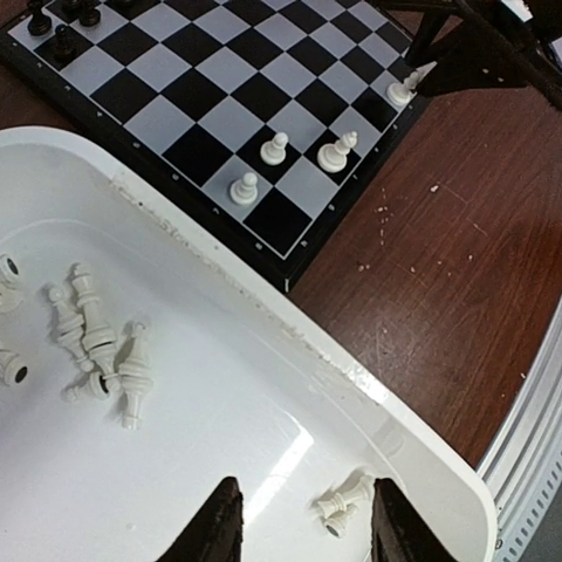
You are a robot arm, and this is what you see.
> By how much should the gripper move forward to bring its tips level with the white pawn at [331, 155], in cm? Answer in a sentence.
The axial distance from the jaws to the white pawn at [331, 155] is 19.3cm.
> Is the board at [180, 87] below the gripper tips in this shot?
No.
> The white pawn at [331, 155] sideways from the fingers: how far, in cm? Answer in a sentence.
The TCP must translate sideways to align with the white pawn at [331, 155], by 1.4cm to the right.
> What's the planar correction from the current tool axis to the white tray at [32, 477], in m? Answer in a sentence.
To line the gripper up with the white tray at [32, 477] in its own frame, it should move 0.153m to the left and 0.075m down.
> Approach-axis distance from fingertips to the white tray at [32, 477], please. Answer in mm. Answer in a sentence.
Ignoring sideways offset, the white tray at [32, 477] is ahead of the fingertips along the gripper's axis by 45mm.
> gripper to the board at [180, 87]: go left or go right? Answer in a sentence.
With respect to the fingers, the board at [180, 87] is located on the left.
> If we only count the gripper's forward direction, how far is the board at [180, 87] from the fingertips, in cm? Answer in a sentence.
Depth-wise, along the approach, the board at [180, 87] lies in front of the fingers by 19.0cm.
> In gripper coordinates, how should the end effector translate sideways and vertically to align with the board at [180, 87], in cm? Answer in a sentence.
To line the gripper up with the board at [180, 87] in its own frame, it should move 8.2cm to the left and 11.5cm up.
